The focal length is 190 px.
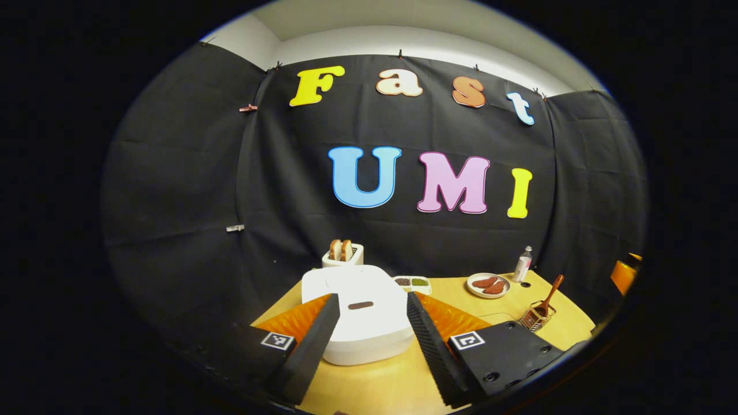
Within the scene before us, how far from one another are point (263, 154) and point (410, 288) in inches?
39.51

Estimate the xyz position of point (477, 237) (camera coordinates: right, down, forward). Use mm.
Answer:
(525, 144, 787)

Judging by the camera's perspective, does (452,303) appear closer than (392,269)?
Yes

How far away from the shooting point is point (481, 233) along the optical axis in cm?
78.3

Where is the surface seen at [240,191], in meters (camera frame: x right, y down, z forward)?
(-0.670, -0.119, 0.778)

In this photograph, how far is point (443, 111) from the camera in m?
0.732

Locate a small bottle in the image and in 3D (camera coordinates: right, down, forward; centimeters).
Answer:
[522,264], at (69.9, 27.6, 59.6)

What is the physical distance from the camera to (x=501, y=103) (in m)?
0.690

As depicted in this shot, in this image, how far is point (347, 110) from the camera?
0.768 metres

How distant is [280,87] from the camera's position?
2.525 ft

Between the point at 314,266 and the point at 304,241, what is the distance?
0.165 metres

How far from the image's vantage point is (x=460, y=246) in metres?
0.798

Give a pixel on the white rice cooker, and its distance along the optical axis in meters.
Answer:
(360, 313), 0.306 meters

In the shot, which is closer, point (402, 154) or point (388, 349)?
point (388, 349)

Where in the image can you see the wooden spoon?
(550, 294)

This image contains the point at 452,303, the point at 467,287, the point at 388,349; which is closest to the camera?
the point at 388,349

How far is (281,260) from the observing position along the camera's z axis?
890 mm

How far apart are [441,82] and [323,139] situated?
0.735 meters

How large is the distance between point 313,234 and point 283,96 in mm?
910

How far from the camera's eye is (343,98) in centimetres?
76.4
